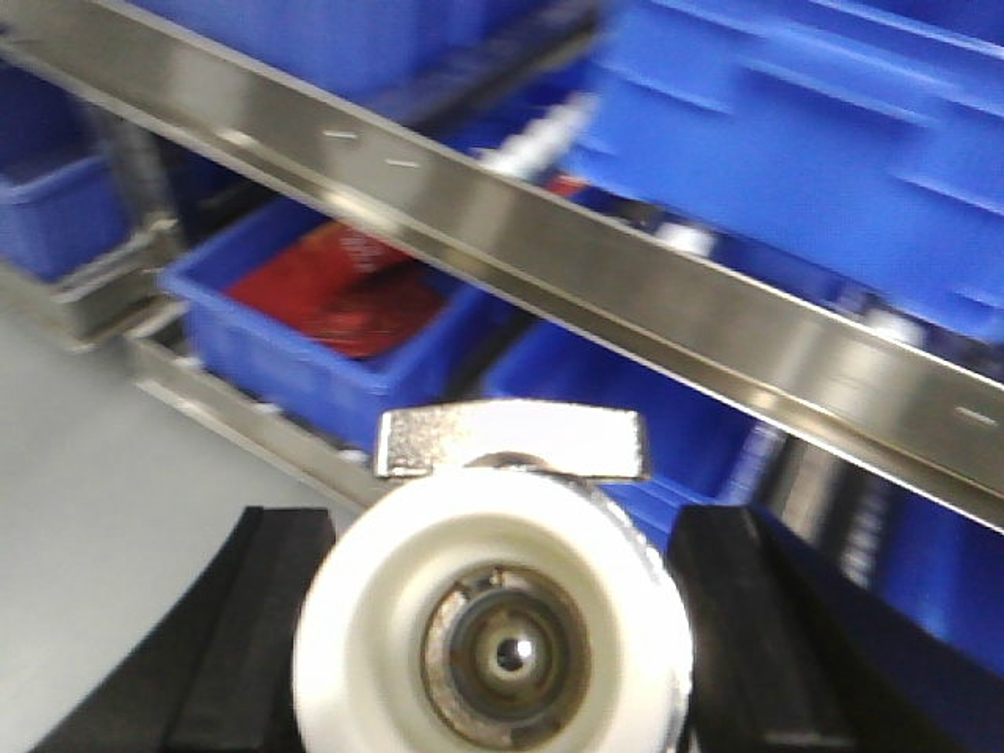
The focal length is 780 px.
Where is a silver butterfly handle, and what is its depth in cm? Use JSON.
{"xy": [509, 440], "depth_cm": 12.3}
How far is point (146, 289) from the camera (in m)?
1.41
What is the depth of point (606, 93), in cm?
51.2
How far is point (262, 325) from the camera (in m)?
1.00
